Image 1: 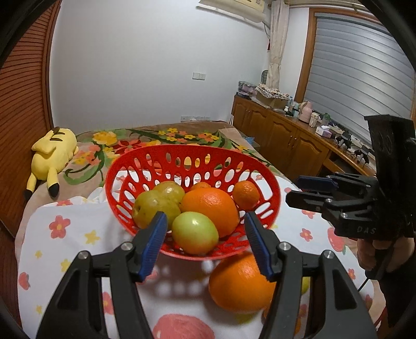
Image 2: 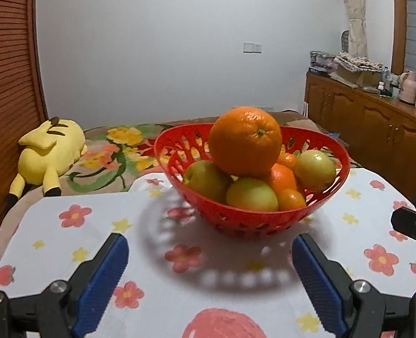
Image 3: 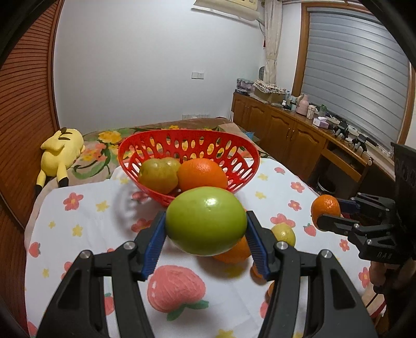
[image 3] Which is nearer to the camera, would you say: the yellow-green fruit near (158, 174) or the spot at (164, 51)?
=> yellow-green fruit near (158, 174)
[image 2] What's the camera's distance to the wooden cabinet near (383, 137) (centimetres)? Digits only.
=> 132.1
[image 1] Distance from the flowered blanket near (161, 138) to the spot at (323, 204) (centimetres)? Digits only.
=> 114.1
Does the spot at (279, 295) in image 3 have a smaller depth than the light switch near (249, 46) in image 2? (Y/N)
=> Y
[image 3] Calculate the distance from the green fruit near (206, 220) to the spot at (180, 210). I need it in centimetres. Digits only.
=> 1.7
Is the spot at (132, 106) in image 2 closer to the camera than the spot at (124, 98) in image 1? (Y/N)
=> N
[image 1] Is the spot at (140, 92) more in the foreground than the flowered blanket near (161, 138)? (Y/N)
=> N
